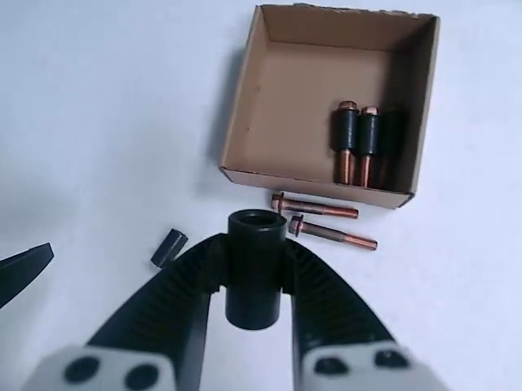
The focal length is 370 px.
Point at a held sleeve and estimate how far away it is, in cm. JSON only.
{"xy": [254, 267], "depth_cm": 12.7}
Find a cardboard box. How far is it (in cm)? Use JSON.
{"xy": [294, 107], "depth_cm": 33.7}
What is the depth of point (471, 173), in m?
0.30
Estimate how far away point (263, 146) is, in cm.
33.7
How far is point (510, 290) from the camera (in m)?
0.28
